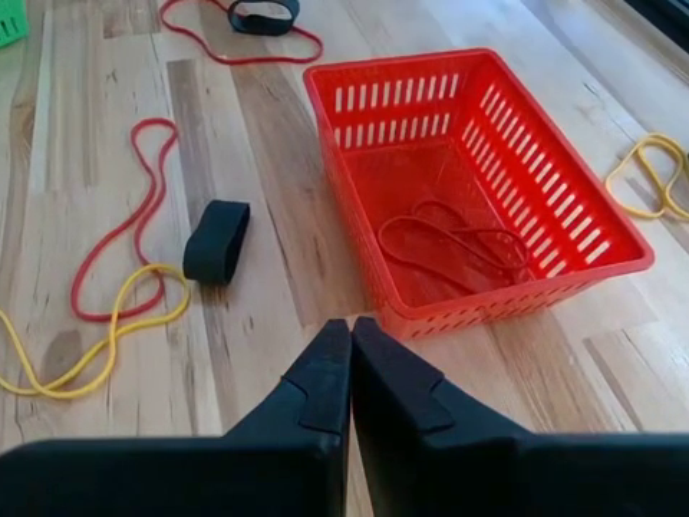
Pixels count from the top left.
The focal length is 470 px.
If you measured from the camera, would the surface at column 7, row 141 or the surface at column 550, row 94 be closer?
the surface at column 7, row 141
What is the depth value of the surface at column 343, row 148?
286 millimetres
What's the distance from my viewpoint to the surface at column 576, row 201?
225 millimetres
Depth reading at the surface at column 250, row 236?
251 millimetres
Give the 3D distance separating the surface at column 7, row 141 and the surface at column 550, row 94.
369 millimetres
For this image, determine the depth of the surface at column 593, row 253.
220 millimetres
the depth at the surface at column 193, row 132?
293 millimetres
